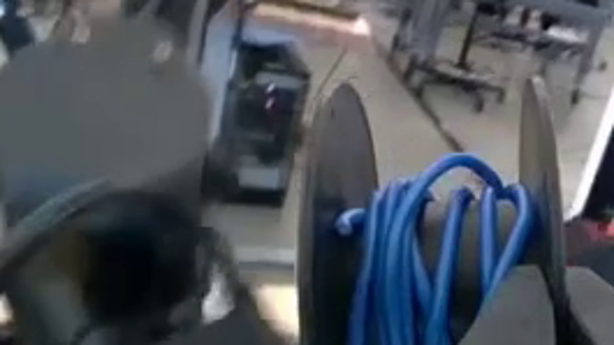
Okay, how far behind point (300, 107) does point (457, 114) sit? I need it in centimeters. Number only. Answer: 167.0
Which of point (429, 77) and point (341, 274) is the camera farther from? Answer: point (429, 77)
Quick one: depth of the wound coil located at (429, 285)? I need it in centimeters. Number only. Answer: 12.2
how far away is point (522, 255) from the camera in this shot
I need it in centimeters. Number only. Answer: 11.3
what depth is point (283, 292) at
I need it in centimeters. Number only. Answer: 88.9
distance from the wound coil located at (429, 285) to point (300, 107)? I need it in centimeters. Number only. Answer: 288.8
